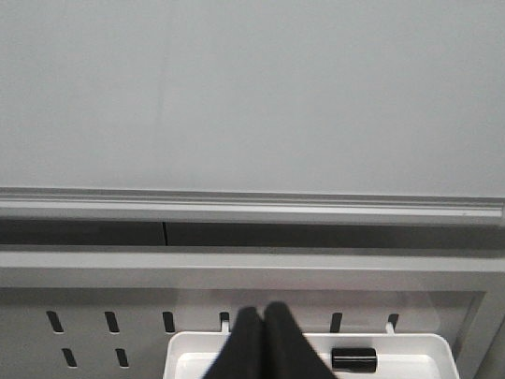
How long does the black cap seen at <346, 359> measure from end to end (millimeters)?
31 millimeters.

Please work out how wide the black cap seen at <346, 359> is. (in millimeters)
17 millimeters.

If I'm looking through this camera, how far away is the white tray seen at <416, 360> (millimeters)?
332 millimeters.

